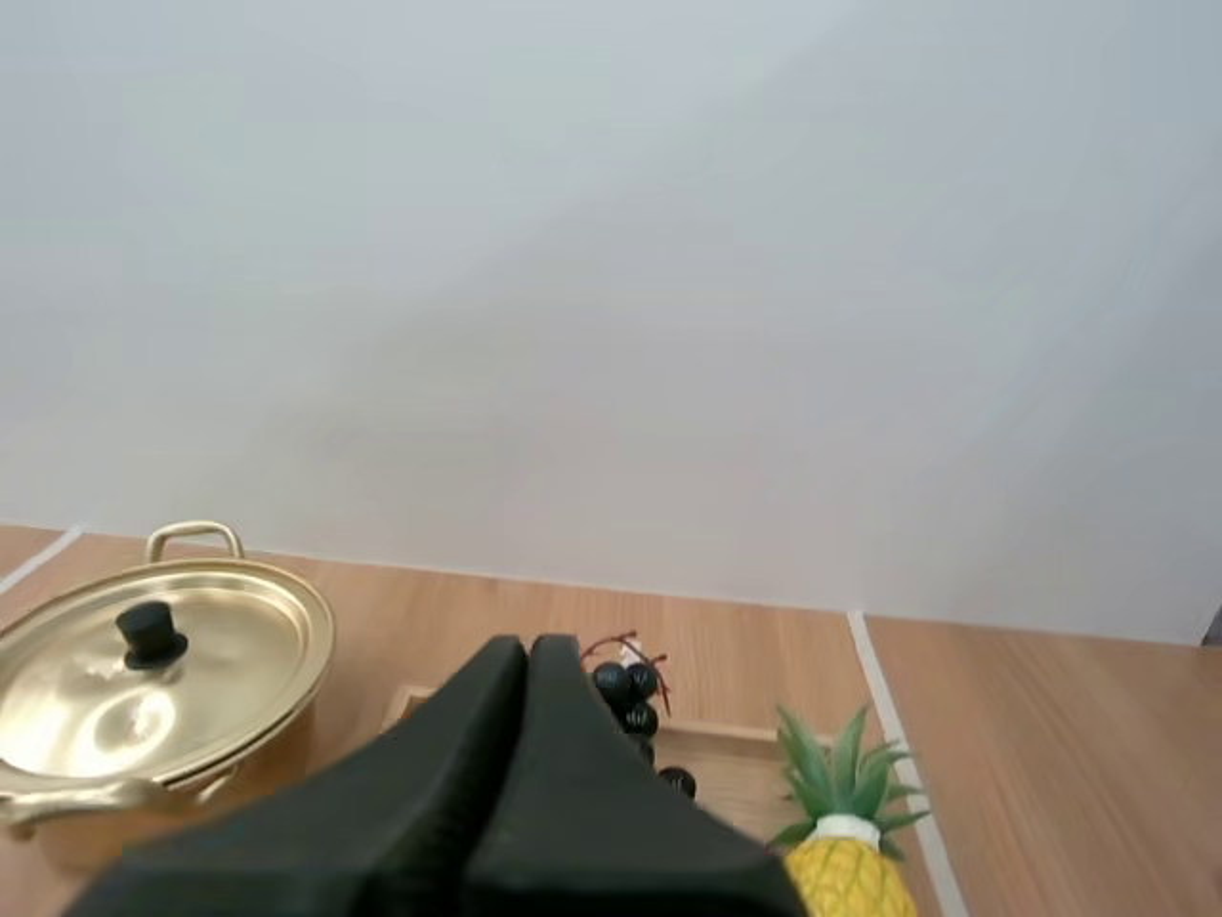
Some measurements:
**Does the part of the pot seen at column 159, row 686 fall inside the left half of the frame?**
yes

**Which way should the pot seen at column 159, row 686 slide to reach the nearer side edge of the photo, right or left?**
left

